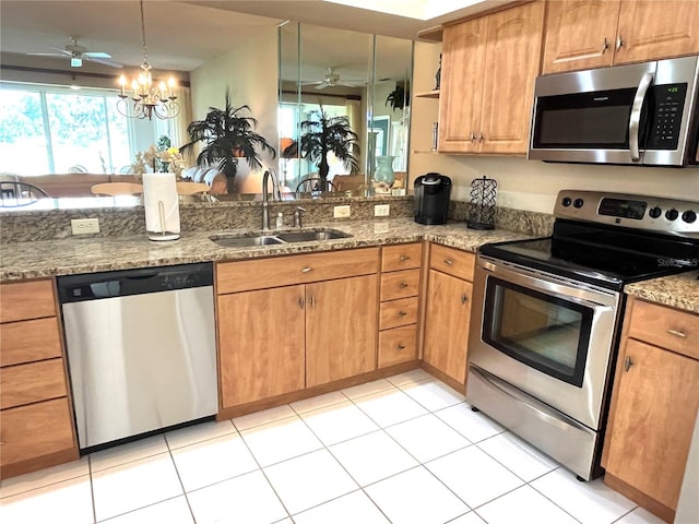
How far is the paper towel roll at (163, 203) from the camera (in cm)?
213.7
